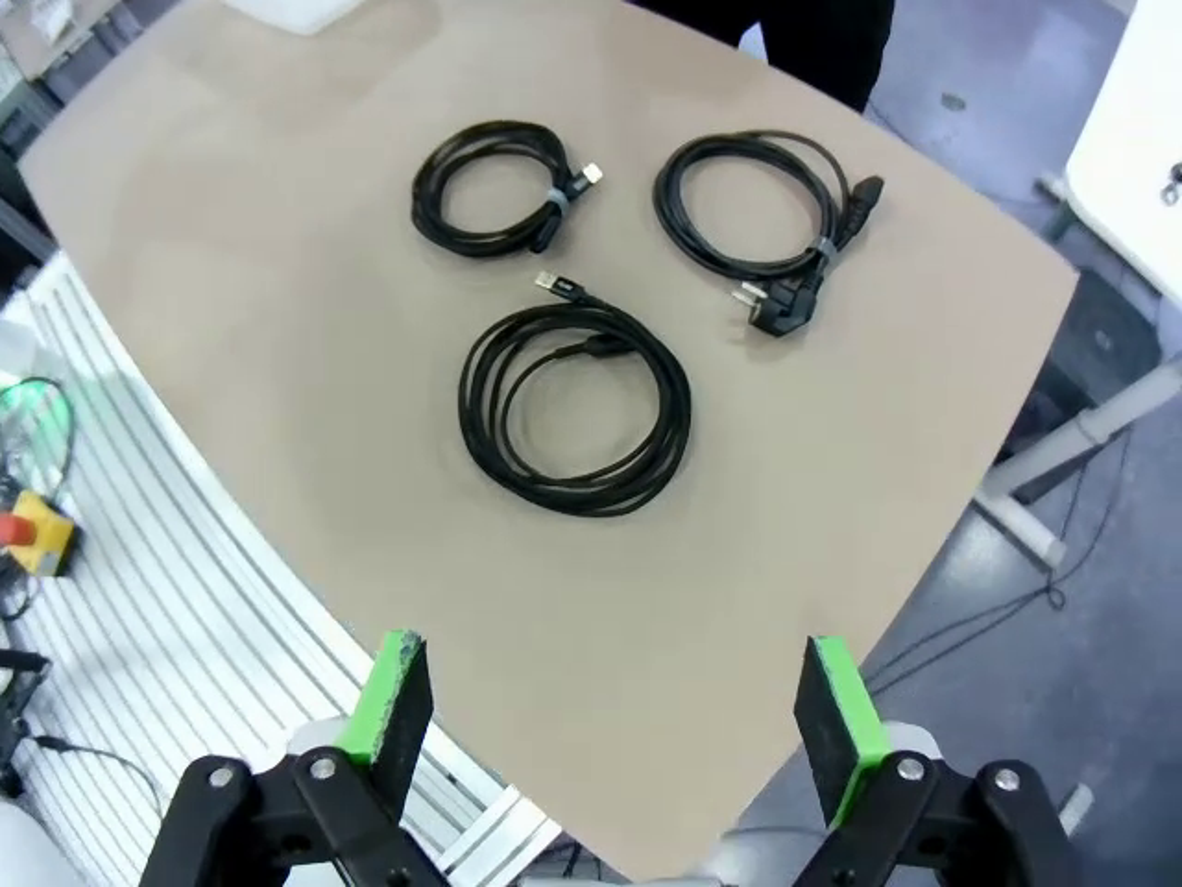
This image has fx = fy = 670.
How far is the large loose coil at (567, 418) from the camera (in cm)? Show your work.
Actual size ≈ 14.7 cm
Opposite edges: (522, 498), (628, 314)
Apparent size = √((628 - 522)² + (498 - 314)²) = 212 px
Distance = focal length · actual size / apparent size = 670 · 14.7 / 212 = 46.5 cm
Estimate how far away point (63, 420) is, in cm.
67.4
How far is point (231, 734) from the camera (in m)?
0.56
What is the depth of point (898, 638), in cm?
125.5
